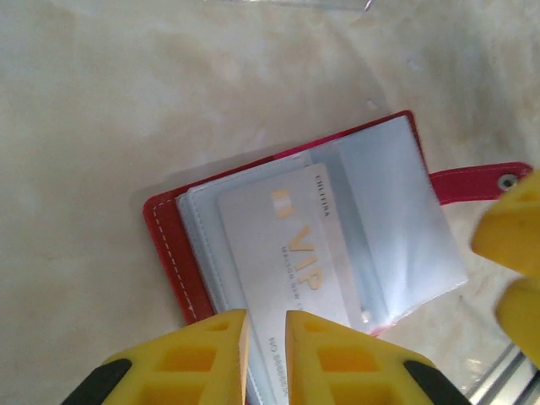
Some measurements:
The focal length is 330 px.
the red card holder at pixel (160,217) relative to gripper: 3.7 cm to the left / 1.7 cm up / 3.3 cm forward.
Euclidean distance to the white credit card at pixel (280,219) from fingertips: 4.6 cm.
